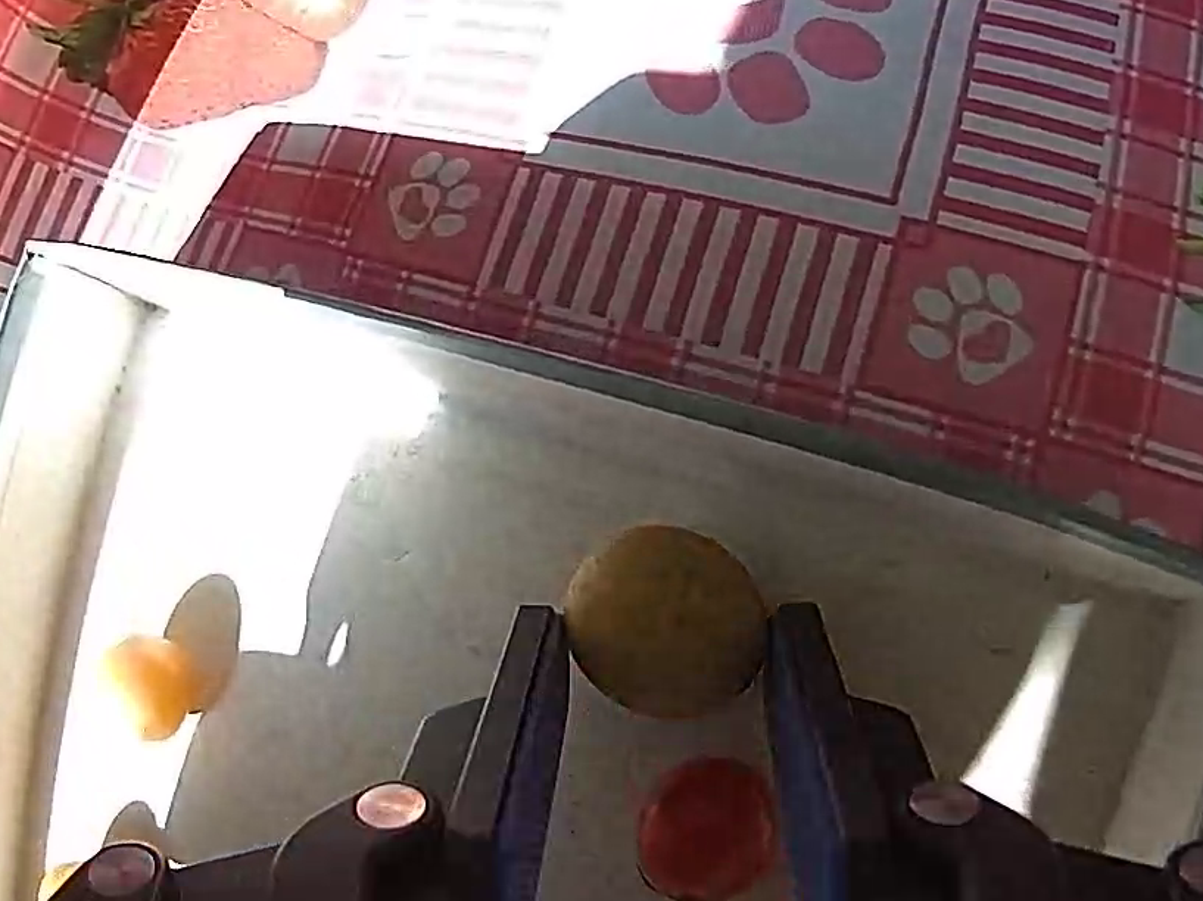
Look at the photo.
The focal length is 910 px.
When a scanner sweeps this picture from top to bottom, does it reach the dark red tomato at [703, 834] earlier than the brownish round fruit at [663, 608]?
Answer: no
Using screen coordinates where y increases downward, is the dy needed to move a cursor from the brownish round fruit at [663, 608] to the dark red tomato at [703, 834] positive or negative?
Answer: positive
